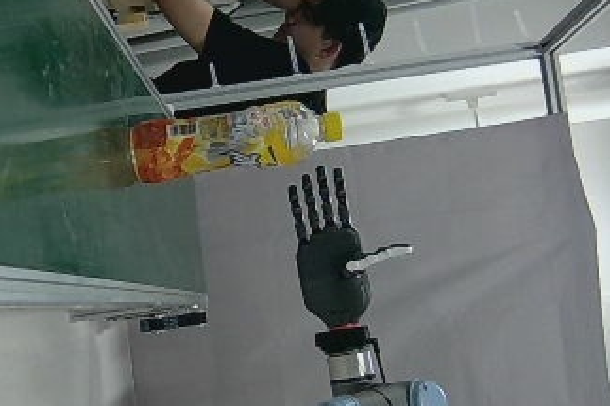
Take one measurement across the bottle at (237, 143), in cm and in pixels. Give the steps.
True span ≈ 6.1 cm
Edge pixels: (233, 111), (240, 166)
Span in the image = √((240 − 233)² + (166 − 111)²) = 55 px
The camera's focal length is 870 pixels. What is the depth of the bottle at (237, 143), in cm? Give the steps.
Distance from the camera = focal length × true span ÷ span in the image = 870 × 6.1 ÷ 55 = 96.5 cm
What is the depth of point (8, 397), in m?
1.019
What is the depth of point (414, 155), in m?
1.748
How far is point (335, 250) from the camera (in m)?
1.374
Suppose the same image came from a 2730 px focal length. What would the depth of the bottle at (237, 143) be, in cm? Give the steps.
Distance from the camera = focal length × true span ÷ span in the image = 2730 × 6.1 ÷ 55 = 302.8 cm
